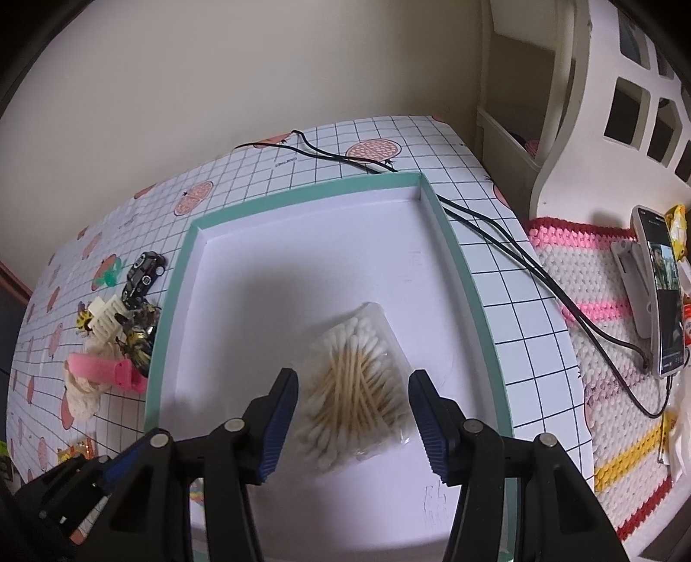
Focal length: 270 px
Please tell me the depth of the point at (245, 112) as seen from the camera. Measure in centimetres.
37.6 centimetres.
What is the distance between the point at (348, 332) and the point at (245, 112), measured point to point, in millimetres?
436 millimetres.
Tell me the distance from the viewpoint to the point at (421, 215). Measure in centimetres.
22.6 centimetres.
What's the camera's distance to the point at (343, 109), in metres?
0.391 metres.
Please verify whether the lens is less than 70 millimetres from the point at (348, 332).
No.
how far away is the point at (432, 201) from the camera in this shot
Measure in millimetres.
206 millimetres.
